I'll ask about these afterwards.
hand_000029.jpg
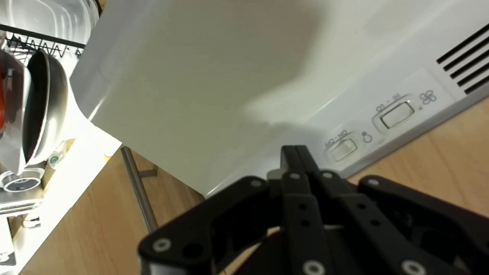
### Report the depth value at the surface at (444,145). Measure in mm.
185

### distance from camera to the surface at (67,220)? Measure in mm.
552

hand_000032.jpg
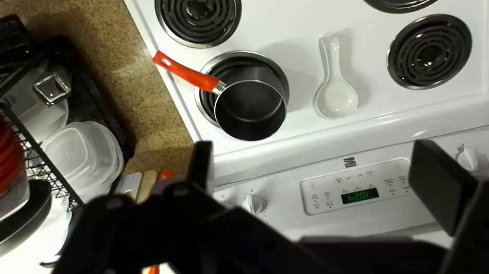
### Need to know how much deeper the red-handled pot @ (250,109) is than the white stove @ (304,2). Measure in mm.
129

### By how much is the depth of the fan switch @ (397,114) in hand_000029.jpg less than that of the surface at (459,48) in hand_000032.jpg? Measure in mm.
626

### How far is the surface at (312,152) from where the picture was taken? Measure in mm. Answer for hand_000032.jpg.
961

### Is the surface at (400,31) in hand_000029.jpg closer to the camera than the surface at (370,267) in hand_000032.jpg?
nope

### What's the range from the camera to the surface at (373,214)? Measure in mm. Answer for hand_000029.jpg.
93

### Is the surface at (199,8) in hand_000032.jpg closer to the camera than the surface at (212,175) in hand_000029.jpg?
nope

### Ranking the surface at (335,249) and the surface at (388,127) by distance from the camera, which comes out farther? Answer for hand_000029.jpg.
surface at (388,127)

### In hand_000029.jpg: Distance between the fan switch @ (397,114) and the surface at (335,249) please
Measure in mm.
152

